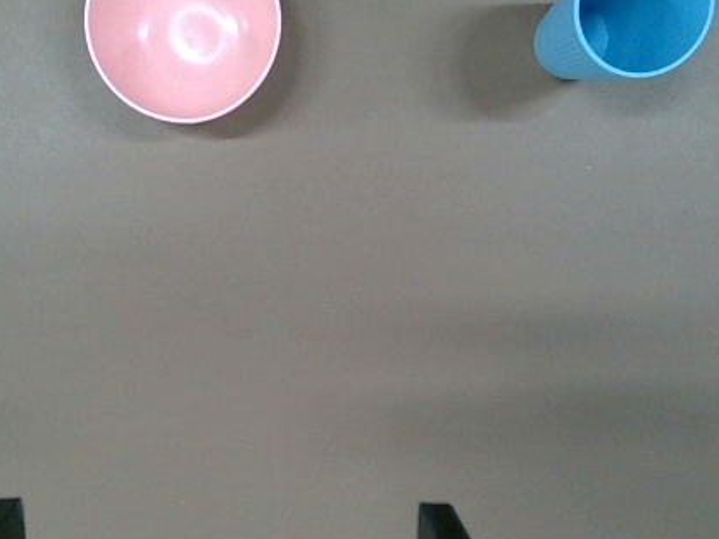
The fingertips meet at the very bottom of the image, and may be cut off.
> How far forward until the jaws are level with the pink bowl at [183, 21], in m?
0.354 m
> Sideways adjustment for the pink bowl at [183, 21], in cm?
left by 5.1 cm
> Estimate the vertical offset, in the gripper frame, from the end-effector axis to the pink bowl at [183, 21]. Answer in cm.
up by 20.7 cm
